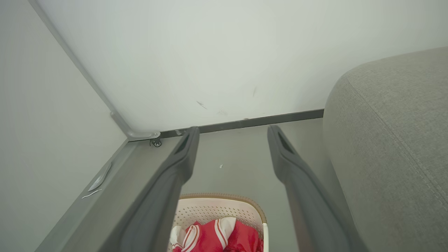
1. Checking: how far is the basket located at <224, 206> from my camera right now?
a) 70.6 centimeters
b) 45.5 centimeters
b) 45.5 centimeters
2. What's the z-distance of the clothing located at <213, 236> from the camera?
a) 9.1 centimeters
b) 41.7 centimeters
c) 89.3 centimeters
d) 19.5 centimeters
b) 41.7 centimeters
3. What depth would a depth sensor at the camera report for the spot at pixel <262, 152>?
a) 70.5 centimeters
b) 46.5 centimeters
a) 70.5 centimeters
4. Tell me the distance from the camera to the seat located at <392, 140>.
a) 13.5 centimeters
b) 23.4 centimeters
c) 7.7 centimeters
b) 23.4 centimeters
5. How far back from the lens is the spot at pixel <228, 94>?
a) 20.1 centimeters
b) 31.3 centimeters
c) 48.7 centimeters
d) 75.8 centimeters
d) 75.8 centimeters
